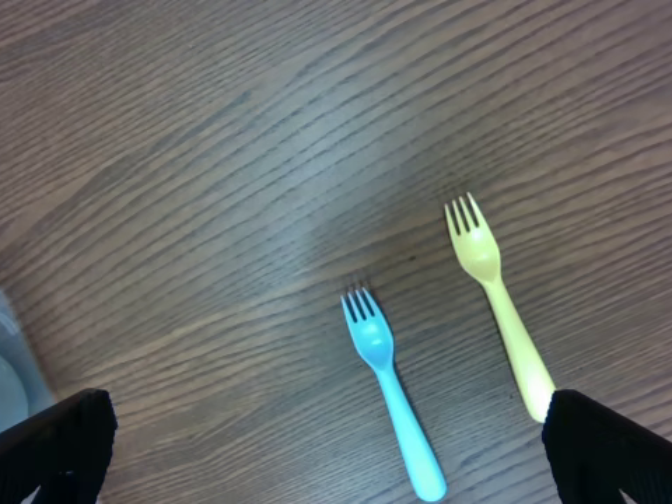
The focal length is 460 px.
What depth would a depth sensor at the camera report for the surface at (153, 301)? [millimetres] 308 mm.
Depth reading at the surface at (364, 461)? [millimetres] 316 mm.
What is the depth value of the surface at (336, 361)? [millimetres] 308 mm.
